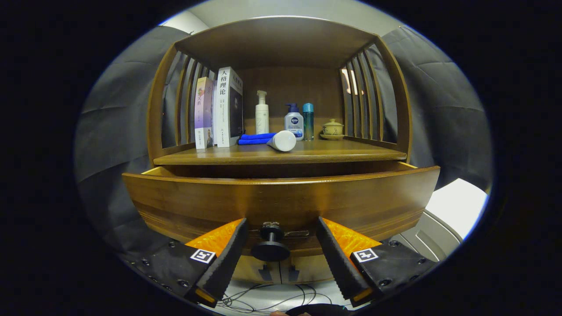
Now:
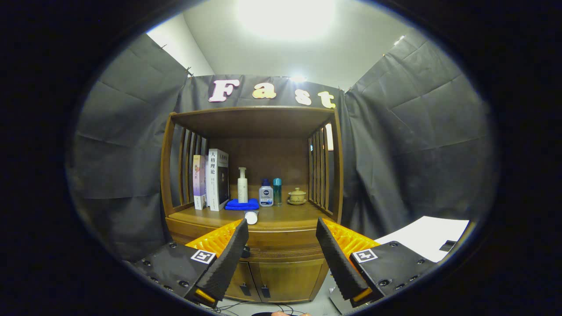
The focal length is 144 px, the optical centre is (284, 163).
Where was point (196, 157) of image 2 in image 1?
[200, 80]
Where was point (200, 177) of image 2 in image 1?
[205, 103]
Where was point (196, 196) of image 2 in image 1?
[198, 129]
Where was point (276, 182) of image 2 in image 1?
[308, 108]
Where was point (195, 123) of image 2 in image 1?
[203, 46]
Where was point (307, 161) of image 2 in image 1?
[341, 93]
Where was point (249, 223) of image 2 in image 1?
[281, 150]
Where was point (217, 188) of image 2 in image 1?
[228, 115]
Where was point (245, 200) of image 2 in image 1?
[265, 131]
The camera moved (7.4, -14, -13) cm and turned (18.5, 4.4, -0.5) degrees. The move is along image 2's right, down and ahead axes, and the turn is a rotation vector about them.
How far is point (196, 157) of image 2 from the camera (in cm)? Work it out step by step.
In image 1: (200, 80)
Lens distortion: too large to triangulate
Estimated depth ~ 46.7 cm
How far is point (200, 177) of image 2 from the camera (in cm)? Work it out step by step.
In image 1: (205, 103)
Lens distortion: too large to triangulate
Estimated depth ~ 46.7 cm
